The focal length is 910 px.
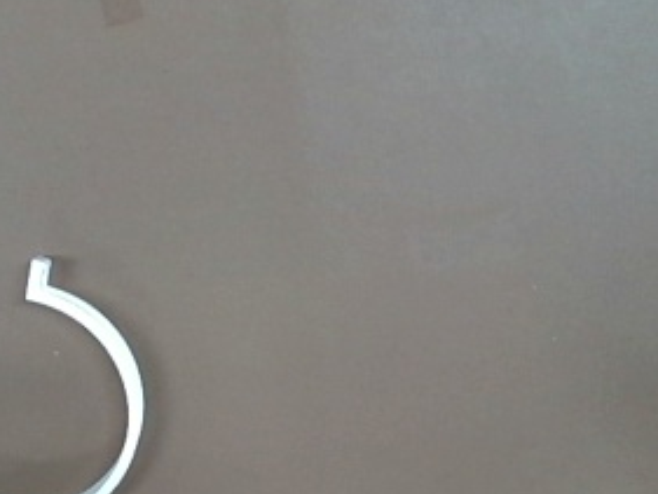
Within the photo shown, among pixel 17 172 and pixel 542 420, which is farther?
pixel 542 420

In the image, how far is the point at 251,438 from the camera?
0.59 m

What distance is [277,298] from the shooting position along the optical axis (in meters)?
0.58

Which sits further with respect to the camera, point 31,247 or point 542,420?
point 542,420

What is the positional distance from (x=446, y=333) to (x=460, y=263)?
0.152 feet

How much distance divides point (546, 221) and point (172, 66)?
0.26 meters

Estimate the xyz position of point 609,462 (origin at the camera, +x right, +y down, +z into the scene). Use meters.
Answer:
(0.184, 0.143, 0.617)

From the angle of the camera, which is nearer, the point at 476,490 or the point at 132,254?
the point at 132,254

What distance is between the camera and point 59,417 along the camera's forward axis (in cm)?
57.8

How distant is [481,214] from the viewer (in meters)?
0.59

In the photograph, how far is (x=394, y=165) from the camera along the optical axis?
584 millimetres

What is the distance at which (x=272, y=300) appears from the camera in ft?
1.92

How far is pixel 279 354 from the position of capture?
0.59 m

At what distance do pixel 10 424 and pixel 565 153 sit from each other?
398mm

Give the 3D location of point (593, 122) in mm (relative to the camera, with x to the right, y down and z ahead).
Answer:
(163, -77, 594)

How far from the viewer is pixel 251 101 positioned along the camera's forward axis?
1.874ft

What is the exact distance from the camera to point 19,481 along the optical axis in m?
0.58

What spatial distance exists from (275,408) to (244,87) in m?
0.21

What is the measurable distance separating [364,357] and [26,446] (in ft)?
0.76

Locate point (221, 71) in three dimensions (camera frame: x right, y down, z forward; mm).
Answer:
(-68, -109, 567)

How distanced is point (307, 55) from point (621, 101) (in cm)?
19.8
